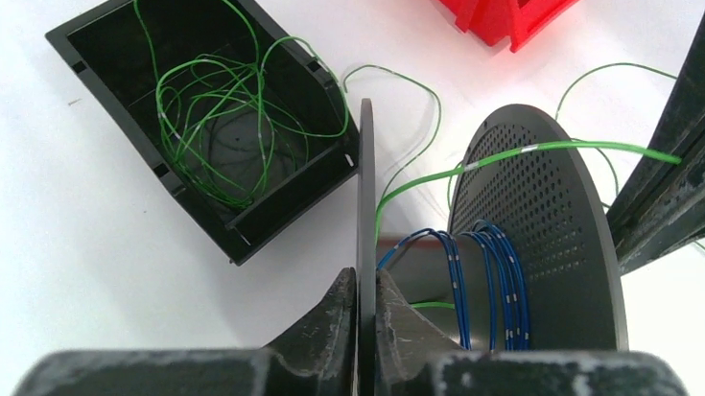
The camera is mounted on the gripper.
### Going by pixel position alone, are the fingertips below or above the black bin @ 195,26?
Below

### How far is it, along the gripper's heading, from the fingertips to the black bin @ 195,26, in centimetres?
Roughly 23.6 centimetres

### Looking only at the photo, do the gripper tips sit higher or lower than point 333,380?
Higher

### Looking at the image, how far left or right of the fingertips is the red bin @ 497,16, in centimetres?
11.0 centimetres right

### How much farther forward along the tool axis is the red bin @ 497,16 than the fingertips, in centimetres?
Roughly 27.3 centimetres

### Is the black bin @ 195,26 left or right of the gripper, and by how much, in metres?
0.130 metres left

